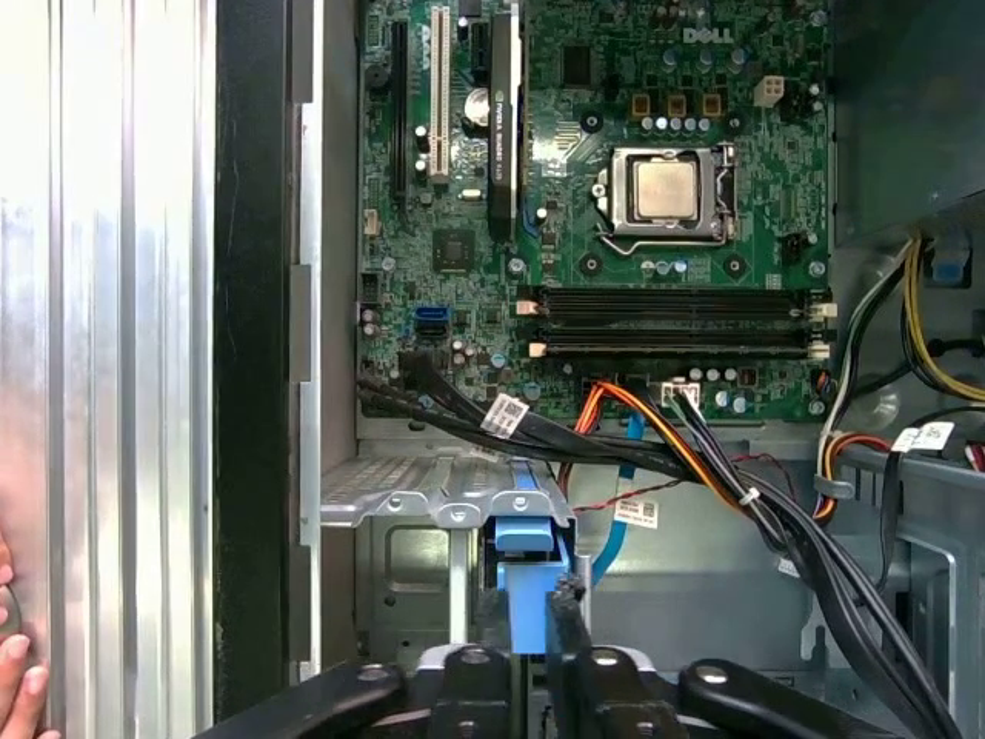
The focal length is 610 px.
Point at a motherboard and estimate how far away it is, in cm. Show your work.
Location: (596, 176)
Edge pixels: (363, 210), (830, 210)
Apparent size = 830 - 363 = 467 px
Real size ≈ 24.2 cm
Depth = focal length · real size / apparent size = 610 · 24.2 / 467 = 31.6 cm
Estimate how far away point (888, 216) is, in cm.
28.2
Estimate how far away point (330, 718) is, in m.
0.090
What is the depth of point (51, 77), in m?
0.331
